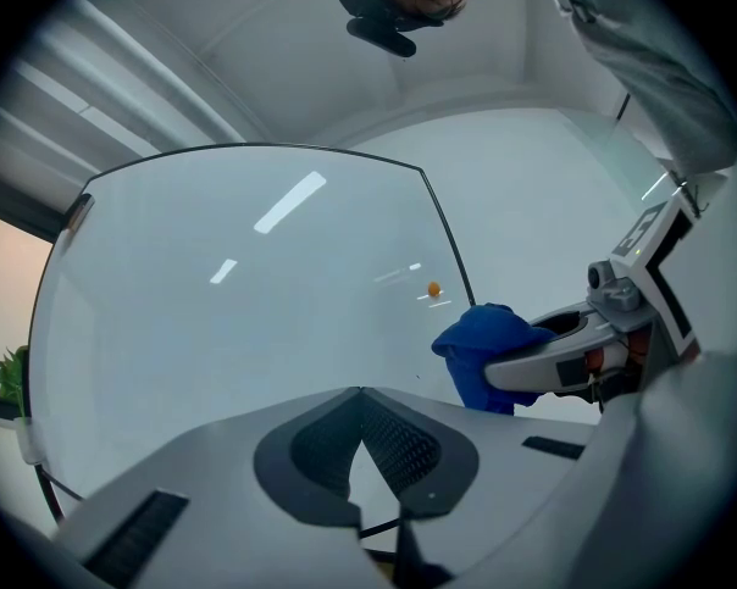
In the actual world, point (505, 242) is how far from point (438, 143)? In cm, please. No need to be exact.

Roughly 74 cm.

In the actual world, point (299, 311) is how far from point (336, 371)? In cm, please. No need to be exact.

Roughly 11 cm.

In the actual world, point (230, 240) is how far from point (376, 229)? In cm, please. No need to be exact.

Roughly 29 cm.

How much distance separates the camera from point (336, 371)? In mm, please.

Roughly 265 mm.

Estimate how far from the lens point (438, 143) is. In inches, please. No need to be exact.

Roughly 34 in.

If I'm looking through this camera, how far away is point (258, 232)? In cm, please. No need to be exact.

Roughly 30 cm.

